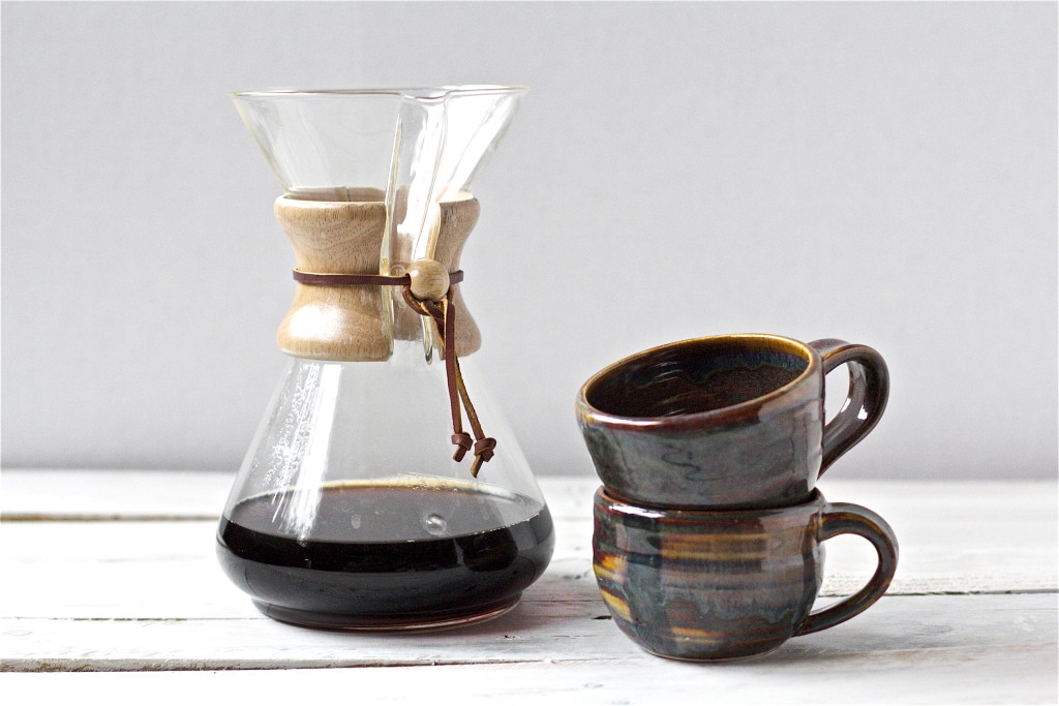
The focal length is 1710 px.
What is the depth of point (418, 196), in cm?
75.2
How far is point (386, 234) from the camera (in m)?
0.753
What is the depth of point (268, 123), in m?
0.752
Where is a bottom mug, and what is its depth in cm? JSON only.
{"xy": [728, 573], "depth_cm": 69.8}
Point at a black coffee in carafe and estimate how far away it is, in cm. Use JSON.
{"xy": [387, 555], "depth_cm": 73.4}
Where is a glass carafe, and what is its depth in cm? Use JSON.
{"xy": [380, 378], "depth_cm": 77.4}
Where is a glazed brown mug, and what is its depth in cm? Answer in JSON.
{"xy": [728, 418], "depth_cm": 67.7}
